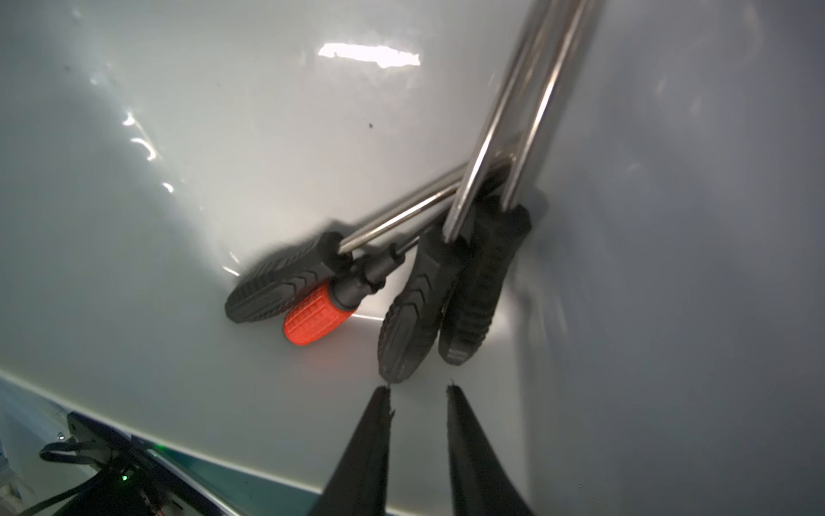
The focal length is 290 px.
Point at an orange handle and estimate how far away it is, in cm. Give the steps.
Pixel: (316, 316)
Edges: (300, 302), (328, 333)
Size in pixels = sqrt((328 - 300)^2 + (333 - 302)^2) = 42 px
Physical size: about 1.8 cm
Depth = focal length * physical size / size in pixels = 290 * 1.8 / 42 = 12.4 cm
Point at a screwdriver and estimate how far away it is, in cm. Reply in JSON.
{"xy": [279, 282], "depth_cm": 12.0}
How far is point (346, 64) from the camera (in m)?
0.09
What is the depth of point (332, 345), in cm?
14.3
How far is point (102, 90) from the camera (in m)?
0.10
